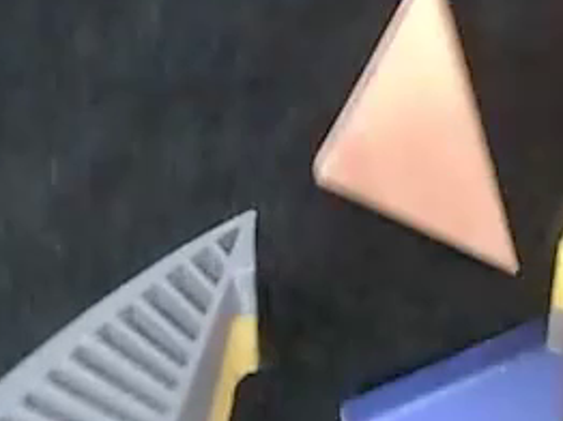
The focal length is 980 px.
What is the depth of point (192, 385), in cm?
9.8
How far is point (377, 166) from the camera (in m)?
0.149
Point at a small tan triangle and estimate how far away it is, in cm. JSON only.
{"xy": [413, 132], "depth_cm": 14.8}
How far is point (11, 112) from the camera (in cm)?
14.5
